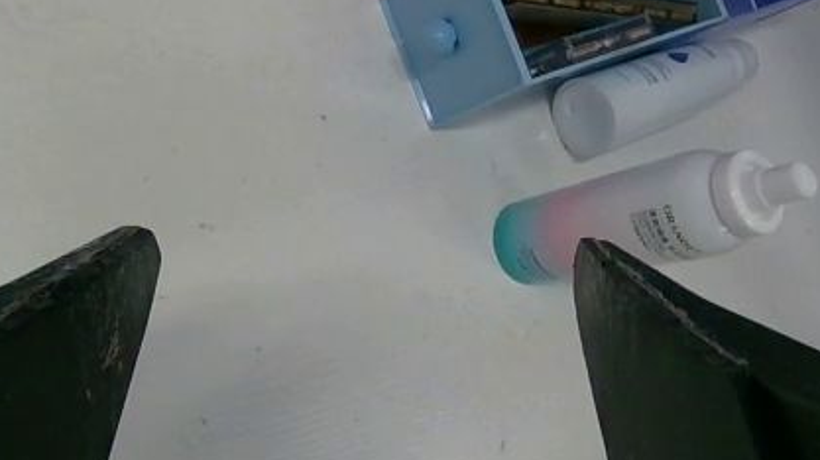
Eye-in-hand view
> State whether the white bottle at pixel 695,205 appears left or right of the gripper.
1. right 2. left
1
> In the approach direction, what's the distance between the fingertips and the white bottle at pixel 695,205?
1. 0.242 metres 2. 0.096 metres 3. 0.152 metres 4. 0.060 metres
2
